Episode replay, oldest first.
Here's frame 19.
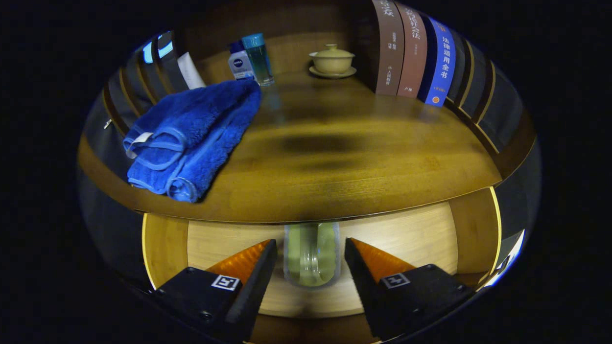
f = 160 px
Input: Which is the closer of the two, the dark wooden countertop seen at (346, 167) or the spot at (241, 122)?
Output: The dark wooden countertop seen at (346, 167)
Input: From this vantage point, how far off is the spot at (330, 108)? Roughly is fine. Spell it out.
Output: Eighteen centimetres
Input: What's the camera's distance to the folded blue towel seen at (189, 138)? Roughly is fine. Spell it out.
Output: Eleven centimetres
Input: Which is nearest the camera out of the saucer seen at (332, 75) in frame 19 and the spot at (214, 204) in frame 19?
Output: The spot at (214, 204) in frame 19
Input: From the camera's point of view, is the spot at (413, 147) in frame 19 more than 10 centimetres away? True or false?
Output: True
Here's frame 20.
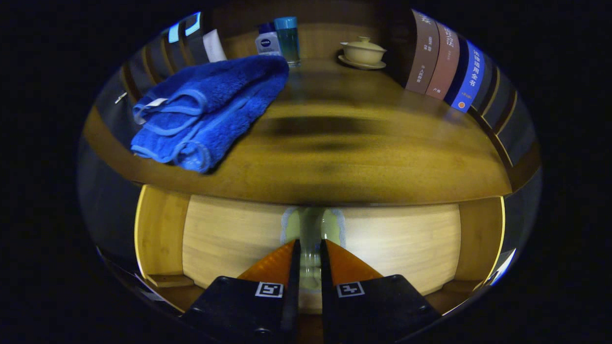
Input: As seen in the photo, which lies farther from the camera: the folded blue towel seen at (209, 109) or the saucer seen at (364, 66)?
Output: The saucer
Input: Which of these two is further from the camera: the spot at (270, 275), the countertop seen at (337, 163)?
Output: The countertop seen at (337, 163)
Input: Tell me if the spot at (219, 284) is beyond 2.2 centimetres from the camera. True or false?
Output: True
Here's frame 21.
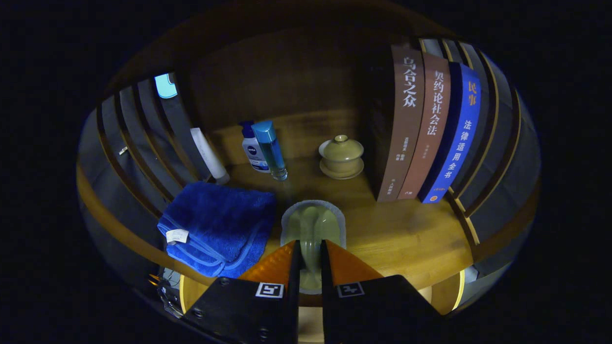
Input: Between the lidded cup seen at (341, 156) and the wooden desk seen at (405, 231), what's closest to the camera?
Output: The wooden desk
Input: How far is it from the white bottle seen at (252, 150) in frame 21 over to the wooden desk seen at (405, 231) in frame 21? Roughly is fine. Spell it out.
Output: Thirty-two centimetres
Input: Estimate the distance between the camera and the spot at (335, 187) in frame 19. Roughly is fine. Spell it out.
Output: Twelve centimetres
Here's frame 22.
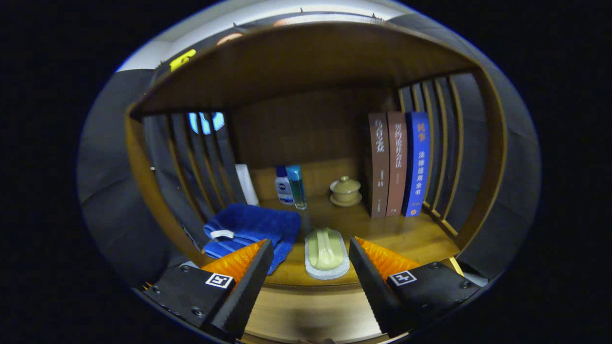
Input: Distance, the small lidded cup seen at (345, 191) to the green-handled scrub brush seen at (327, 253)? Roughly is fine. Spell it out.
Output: Twenty-one centimetres
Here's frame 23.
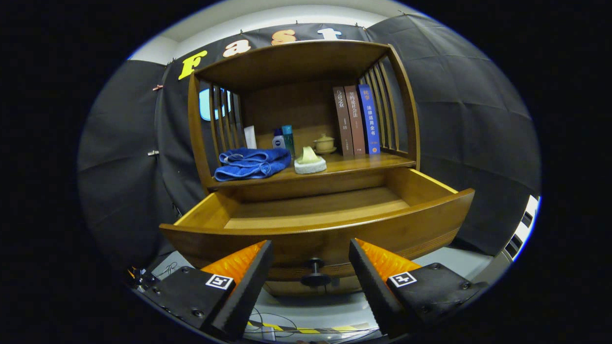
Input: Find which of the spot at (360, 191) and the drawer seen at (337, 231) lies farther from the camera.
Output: The spot at (360, 191)
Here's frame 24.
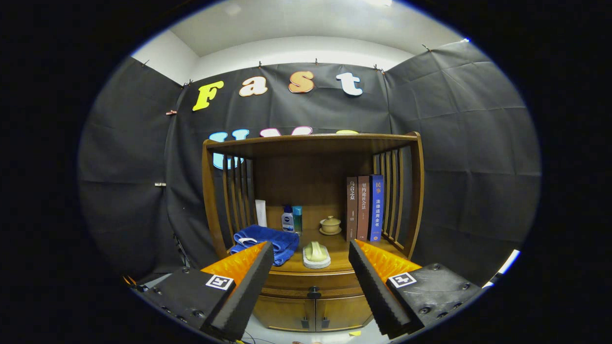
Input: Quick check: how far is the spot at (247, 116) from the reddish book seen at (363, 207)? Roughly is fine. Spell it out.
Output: One hundred three centimetres
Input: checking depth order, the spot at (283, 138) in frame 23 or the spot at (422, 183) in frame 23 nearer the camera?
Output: The spot at (422, 183) in frame 23
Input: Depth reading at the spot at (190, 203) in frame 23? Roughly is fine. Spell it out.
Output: One hundred eight centimetres
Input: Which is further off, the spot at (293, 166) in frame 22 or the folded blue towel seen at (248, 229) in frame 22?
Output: The spot at (293, 166) in frame 22
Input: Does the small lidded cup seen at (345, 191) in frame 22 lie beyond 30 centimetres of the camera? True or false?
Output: True
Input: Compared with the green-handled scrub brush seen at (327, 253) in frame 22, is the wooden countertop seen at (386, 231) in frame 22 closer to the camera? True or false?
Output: False
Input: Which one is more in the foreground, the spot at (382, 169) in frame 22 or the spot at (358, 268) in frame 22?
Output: The spot at (358, 268) in frame 22
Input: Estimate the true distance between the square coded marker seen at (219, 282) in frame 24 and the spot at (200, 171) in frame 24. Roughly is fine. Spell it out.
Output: One hundred twenty-two centimetres
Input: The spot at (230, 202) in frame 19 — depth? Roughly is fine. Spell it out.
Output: Twelve centimetres
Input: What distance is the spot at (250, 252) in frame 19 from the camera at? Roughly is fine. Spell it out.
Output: Eleven centimetres
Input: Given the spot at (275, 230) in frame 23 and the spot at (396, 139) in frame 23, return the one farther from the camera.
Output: The spot at (396, 139) in frame 23
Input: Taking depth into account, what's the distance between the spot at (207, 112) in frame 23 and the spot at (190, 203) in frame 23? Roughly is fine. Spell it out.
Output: Eighty-six centimetres
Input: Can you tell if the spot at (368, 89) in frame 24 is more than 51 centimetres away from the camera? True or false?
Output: True
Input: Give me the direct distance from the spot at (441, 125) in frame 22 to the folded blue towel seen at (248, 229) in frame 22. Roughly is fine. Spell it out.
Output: Forty-five centimetres
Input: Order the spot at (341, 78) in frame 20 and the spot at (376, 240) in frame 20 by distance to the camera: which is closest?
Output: The spot at (376, 240) in frame 20
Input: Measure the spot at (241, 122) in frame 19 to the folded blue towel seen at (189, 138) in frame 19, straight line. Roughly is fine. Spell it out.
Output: Seven centimetres
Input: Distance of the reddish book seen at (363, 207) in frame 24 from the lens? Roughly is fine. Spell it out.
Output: Fifty-one centimetres
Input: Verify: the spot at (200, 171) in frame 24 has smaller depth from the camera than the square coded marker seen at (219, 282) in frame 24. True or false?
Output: False
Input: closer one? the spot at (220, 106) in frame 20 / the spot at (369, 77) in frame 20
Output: The spot at (220, 106) in frame 20
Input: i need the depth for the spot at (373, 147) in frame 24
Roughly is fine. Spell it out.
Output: Forty-six centimetres
